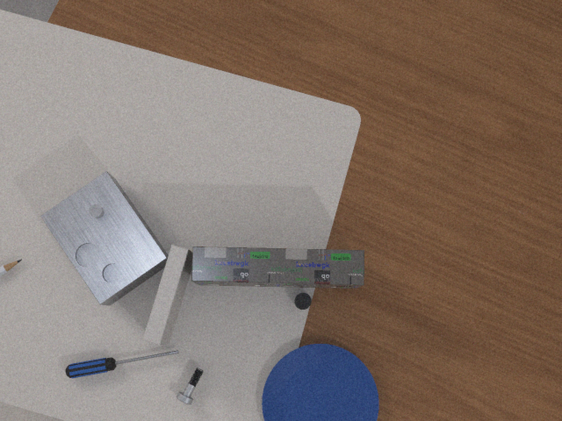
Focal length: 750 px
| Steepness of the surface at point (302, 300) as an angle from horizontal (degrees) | 0 |
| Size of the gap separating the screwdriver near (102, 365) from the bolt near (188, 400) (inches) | 1 |
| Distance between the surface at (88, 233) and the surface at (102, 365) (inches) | 6 |
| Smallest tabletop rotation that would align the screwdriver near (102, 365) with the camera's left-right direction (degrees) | 10 |
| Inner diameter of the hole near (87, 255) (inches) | 1 |
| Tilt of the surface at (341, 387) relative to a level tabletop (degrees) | 0 |
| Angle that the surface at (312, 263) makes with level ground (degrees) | 0 |
